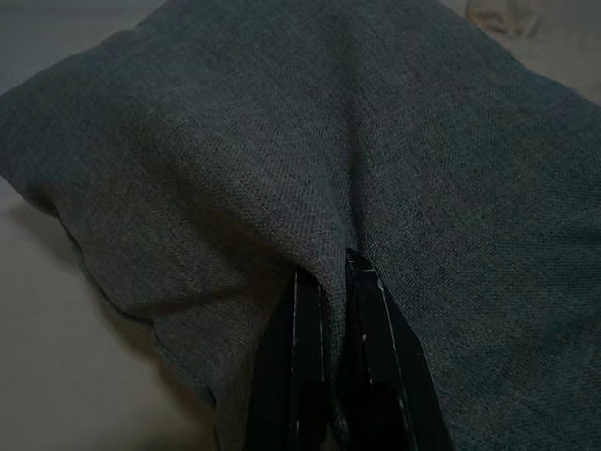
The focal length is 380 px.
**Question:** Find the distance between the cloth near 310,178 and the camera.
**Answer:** 0.10 m

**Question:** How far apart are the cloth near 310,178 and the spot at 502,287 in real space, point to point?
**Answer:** 0.06 m

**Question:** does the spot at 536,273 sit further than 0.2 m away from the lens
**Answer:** no

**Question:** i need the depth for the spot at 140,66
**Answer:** 0.13 m

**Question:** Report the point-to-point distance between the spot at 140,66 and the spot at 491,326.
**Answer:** 0.13 m

